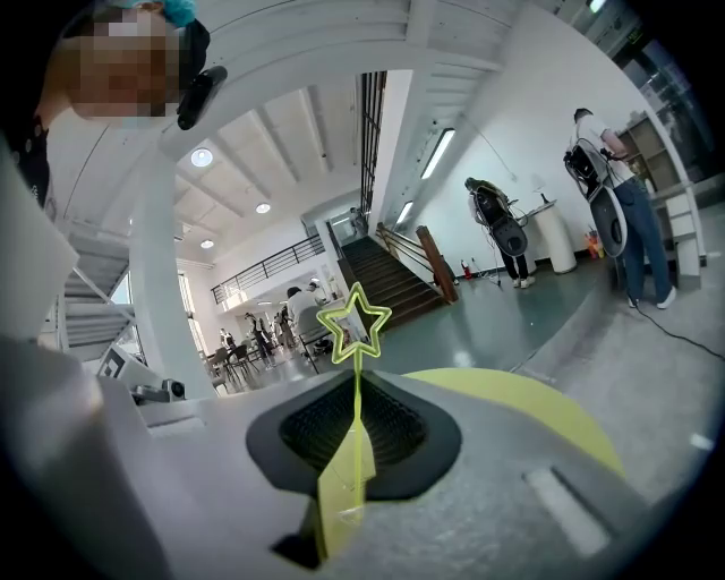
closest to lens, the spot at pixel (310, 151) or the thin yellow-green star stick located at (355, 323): thin yellow-green star stick located at (355, 323)
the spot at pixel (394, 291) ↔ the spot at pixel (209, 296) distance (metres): 7.89
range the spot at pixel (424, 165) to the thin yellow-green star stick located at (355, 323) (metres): 3.30
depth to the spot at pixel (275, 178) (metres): 5.75
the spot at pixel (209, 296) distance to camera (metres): 6.05
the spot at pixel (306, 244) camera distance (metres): 6.78
